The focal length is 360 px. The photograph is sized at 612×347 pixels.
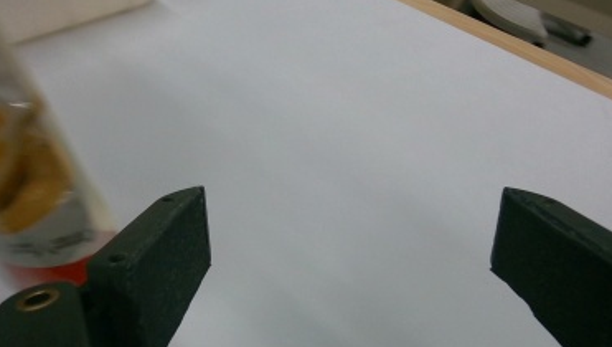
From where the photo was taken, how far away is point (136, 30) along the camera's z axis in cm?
30.6

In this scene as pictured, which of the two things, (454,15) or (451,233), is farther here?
(454,15)

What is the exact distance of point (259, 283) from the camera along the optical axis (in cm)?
17.5

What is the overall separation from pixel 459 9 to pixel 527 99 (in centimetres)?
168.6

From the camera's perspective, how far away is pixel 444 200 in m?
0.22

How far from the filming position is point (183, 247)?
8.4 cm

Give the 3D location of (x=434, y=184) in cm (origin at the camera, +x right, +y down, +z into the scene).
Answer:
(8.3, 0.7, 22.8)

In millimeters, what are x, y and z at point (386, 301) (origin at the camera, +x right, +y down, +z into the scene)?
(40, 64, 175)

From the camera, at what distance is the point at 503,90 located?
12.03 inches

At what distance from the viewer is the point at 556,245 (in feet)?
0.24

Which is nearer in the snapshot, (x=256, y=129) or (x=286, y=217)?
(x=286, y=217)

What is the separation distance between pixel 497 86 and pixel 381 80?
105 millimetres

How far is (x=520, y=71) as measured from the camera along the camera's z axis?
1.073 feet

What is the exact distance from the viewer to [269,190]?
0.21 m

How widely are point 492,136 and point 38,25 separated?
351 mm

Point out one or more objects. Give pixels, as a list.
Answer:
- blurred pouch (20, 182)

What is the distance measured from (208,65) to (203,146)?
8.8 cm

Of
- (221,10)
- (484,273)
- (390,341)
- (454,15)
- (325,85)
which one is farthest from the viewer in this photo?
(454,15)
